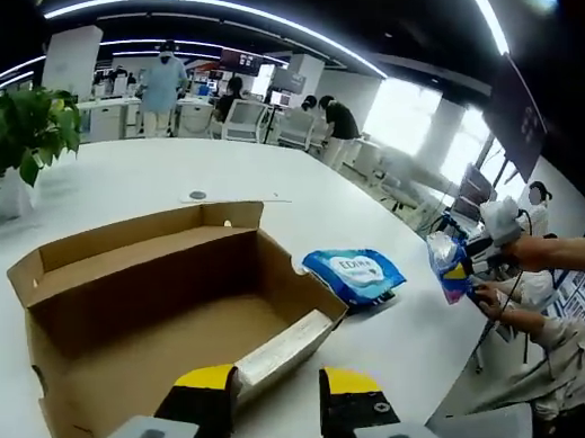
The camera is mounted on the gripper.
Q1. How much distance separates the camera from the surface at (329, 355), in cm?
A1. 27 centimetres

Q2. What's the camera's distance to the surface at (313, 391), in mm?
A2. 217 millimetres

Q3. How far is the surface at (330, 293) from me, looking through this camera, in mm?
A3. 246 millimetres

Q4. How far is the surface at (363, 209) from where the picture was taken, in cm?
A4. 77 centimetres

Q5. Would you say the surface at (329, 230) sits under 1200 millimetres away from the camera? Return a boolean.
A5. True

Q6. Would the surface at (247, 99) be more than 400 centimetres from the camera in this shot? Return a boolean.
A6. False

